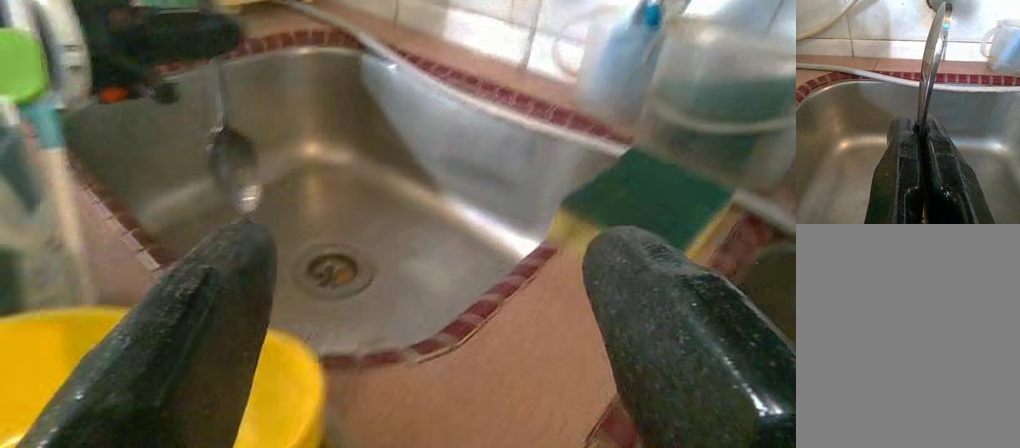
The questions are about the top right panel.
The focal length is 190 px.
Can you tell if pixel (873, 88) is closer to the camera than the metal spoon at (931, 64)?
No
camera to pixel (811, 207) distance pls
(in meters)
0.285 m
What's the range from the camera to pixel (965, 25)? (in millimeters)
347 mm
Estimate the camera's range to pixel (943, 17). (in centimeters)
7.4 cm
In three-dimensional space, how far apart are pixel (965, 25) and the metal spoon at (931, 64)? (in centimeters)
32.1 cm
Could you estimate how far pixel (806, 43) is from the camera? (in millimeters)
382 mm
